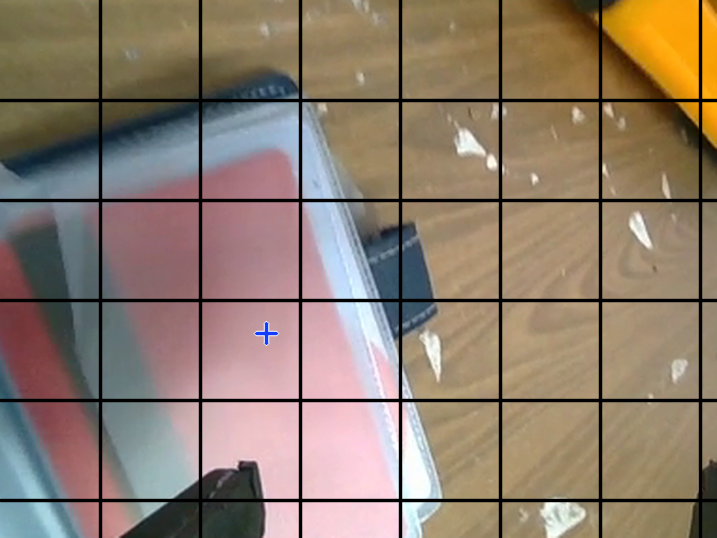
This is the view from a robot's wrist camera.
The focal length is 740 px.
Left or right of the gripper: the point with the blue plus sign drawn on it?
Pretty sure it's left.
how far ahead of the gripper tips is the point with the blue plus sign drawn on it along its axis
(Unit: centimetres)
It's 4.0 cm.
